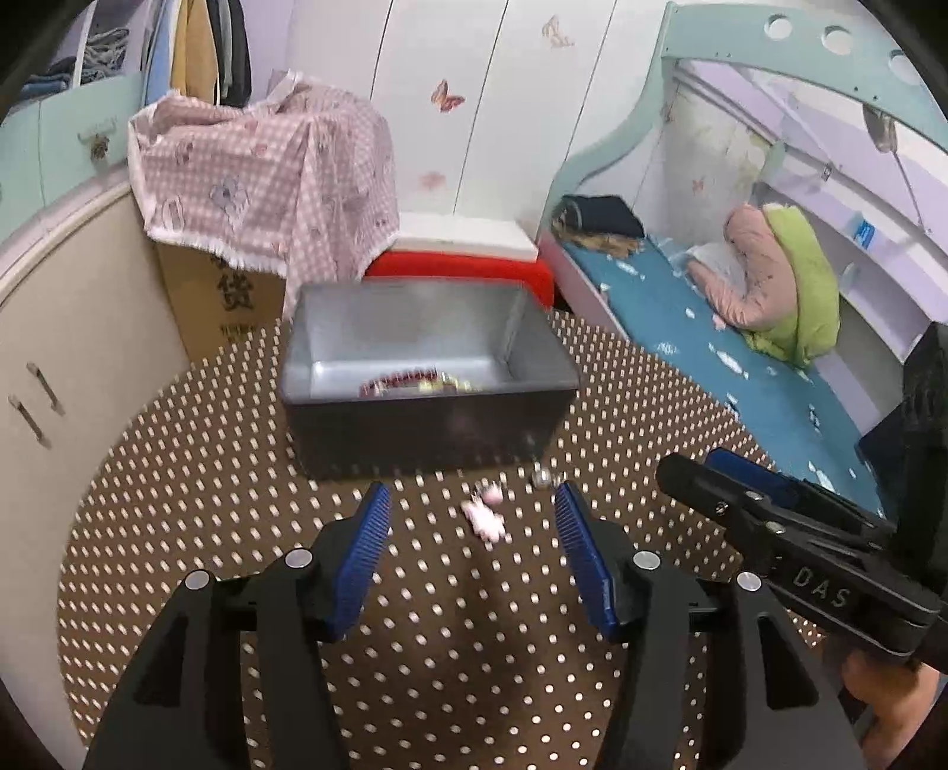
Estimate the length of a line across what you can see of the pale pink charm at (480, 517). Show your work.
Real span ≈ 2.7 cm
Endpoints: (463, 502), (501, 537)
Span in the image = √((501 - 463)² + (537 - 502)²) = 52 px
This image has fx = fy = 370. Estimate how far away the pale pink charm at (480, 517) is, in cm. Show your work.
Depth = focal length · real span / span in the image = 370 · 2.7 / 52 = 19.2 cm
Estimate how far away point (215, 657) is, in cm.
4.2
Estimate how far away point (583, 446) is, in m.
0.239
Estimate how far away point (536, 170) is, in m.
1.293
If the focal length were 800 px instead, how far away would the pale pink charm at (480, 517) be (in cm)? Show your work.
Depth = focal length · real span / span in the image = 800 · 2.7 / 52 = 41.5 cm
